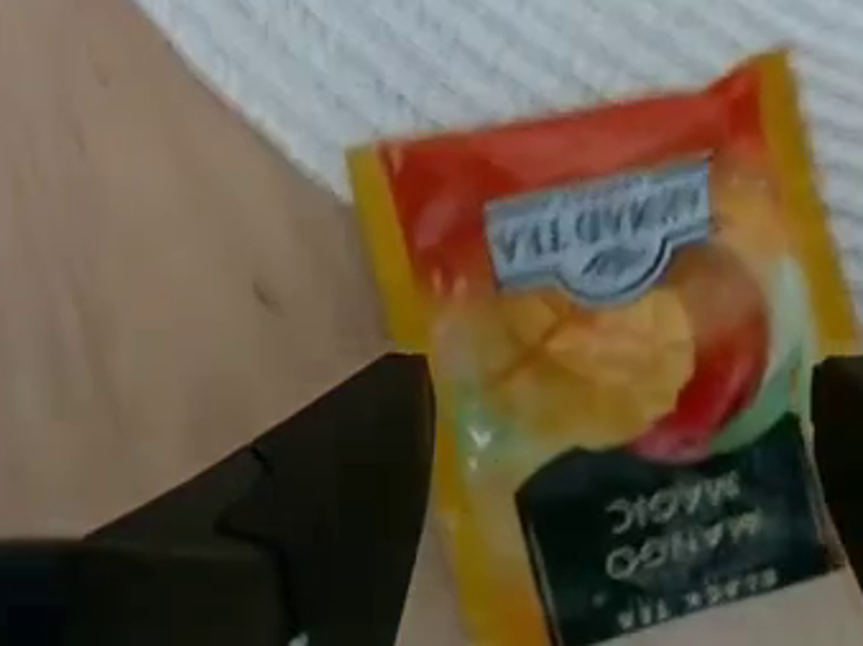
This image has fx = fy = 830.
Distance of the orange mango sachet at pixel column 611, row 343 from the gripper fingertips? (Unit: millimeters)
5 mm in a straight line.
